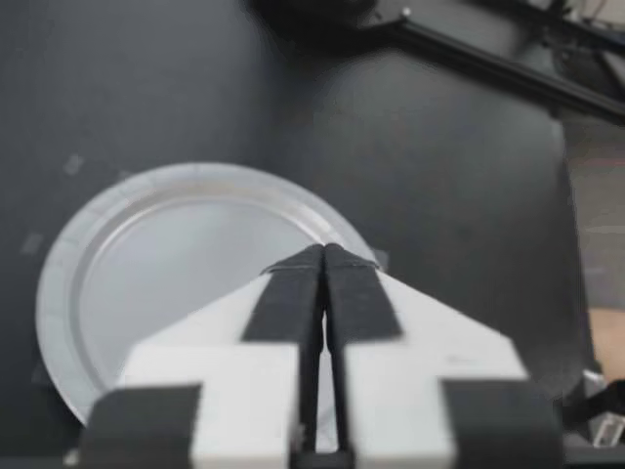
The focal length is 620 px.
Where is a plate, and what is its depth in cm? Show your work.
Location: (108, 245)
Endpoints: (38, 338), (303, 189)
Size in pixels = √((303 − 38)² + (338 − 189)²) = 304 px
Actual size ≈ 23.4 cm
Depth = focal length × actual size ÷ size in pixels = 620 × 23.4 ÷ 304 = 47.7 cm
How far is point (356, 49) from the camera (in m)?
0.690
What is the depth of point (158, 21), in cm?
61.1
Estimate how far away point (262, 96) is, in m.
0.601
